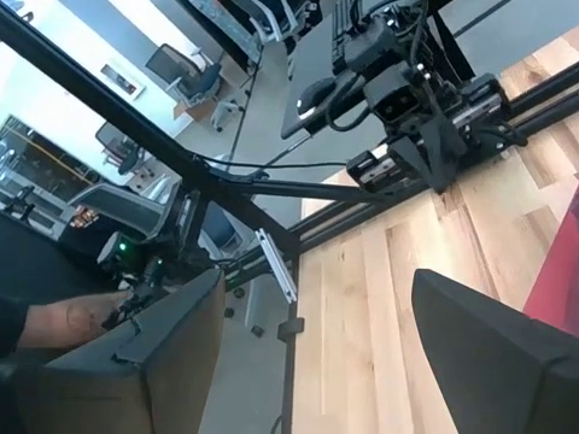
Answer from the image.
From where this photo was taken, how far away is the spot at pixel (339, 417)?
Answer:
53.6 centimetres
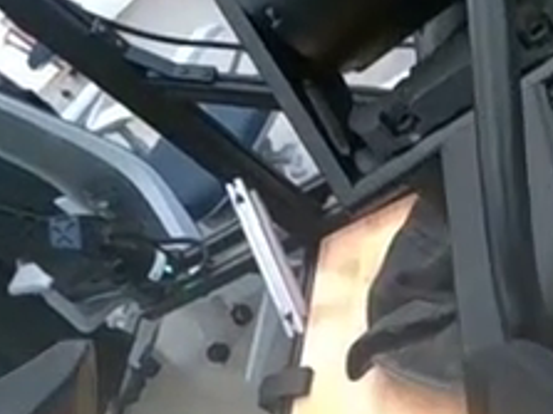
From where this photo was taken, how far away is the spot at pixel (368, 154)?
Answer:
17.7 centimetres
